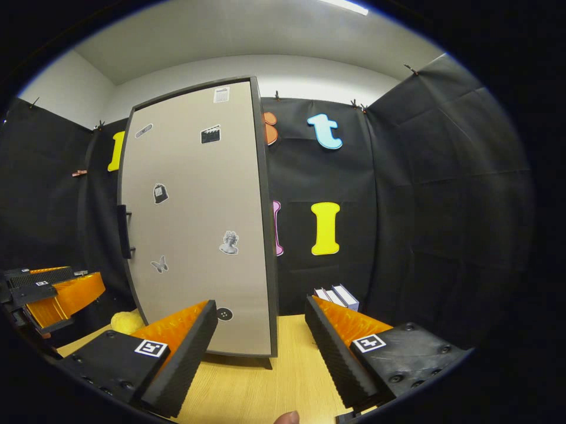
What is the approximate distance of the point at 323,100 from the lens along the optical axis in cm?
117.7

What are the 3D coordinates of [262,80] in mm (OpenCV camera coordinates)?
(-106, -1151, 1131)

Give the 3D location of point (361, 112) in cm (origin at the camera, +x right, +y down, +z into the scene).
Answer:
(62.6, -84.6, 116.4)

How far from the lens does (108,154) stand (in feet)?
2.278

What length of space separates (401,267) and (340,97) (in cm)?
138.6

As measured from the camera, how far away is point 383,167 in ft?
3.373

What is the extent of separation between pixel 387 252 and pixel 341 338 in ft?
3.521

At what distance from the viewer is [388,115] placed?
0.874 meters

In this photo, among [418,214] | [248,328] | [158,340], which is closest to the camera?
[158,340]

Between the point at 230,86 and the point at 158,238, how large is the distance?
1.467 ft

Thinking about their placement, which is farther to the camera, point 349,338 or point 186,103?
point 186,103

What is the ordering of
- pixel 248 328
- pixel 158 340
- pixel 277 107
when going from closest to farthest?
pixel 158 340
pixel 248 328
pixel 277 107

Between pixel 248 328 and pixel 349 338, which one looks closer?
pixel 349 338

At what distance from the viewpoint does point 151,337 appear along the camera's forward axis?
64 mm

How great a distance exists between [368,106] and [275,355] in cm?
173.6

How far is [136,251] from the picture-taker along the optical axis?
33.7 centimetres

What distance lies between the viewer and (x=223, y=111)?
1.160 feet

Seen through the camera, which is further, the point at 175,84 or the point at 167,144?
the point at 175,84

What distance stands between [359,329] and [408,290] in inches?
37.96

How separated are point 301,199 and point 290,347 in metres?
0.871

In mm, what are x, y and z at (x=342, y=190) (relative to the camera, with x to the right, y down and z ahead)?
(377, -152, 1141)

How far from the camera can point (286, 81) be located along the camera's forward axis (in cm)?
115.9

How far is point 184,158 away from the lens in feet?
1.140
